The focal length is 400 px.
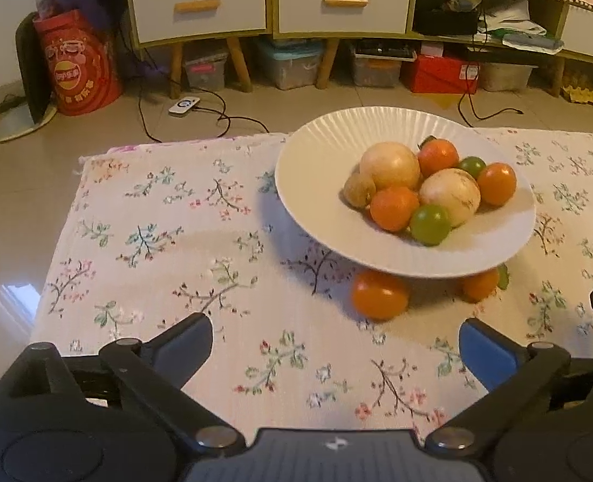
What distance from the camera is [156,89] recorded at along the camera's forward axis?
1.114 meters

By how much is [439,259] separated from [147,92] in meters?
1.145

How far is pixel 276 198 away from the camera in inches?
13.31

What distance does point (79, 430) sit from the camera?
0.058m

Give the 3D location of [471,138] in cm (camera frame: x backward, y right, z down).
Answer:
(-34.4, 16.3, -9.6)

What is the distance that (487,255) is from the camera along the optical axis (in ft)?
0.816

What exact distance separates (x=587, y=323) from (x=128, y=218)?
37.9 cm

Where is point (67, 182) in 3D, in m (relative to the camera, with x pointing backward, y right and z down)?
(-0.898, -0.588, -0.141)

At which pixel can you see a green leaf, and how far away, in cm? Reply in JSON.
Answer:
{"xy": [504, 276], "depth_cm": 27.9}

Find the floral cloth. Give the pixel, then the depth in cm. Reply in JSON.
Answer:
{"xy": [159, 246], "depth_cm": 30.0}

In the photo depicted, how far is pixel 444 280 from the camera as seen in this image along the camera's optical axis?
0.922 feet

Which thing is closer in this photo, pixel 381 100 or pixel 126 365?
pixel 126 365

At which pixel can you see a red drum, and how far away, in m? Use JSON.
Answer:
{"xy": [78, 63], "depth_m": 0.994}

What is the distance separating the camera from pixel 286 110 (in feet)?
3.468

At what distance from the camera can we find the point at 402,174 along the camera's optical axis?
30.8 centimetres

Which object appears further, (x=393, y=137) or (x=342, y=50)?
(x=342, y=50)

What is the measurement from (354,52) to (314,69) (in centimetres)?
12.9

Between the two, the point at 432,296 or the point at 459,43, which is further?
the point at 459,43

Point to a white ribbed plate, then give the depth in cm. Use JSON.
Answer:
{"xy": [310, 192], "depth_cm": 30.4}

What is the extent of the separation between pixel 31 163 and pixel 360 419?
114.6 centimetres

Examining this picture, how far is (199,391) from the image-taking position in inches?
8.88
